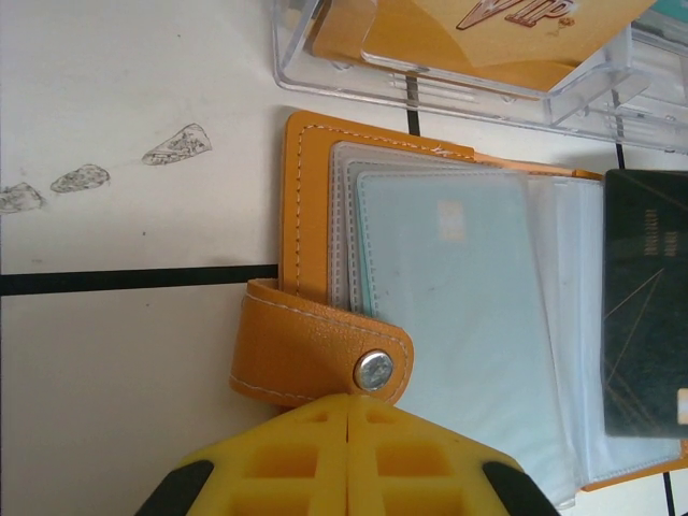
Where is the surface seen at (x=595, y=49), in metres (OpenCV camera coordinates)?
(0.075, -0.062, 0.124)

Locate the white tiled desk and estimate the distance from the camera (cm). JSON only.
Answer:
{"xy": [129, 97], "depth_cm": 9.2}

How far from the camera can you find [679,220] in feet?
0.45

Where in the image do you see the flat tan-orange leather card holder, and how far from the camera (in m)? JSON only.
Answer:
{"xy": [312, 227], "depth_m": 0.100}

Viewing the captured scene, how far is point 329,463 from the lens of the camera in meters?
0.06

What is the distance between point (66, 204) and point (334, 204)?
0.185ft

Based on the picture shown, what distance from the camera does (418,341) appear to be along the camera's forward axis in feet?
0.34

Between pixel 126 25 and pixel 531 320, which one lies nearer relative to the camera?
pixel 126 25

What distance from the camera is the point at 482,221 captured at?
116 millimetres

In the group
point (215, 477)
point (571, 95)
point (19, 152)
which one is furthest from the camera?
point (571, 95)

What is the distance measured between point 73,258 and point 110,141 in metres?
0.03

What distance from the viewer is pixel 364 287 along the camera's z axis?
99 millimetres

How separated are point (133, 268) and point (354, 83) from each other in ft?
0.24

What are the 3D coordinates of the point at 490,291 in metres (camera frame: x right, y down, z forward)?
(0.040, 0.008, 0.114)

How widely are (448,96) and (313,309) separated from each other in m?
0.08

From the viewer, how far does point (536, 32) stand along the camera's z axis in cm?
11.4

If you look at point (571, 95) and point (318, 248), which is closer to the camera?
point (318, 248)

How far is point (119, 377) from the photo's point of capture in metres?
0.09

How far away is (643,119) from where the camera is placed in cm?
17.6
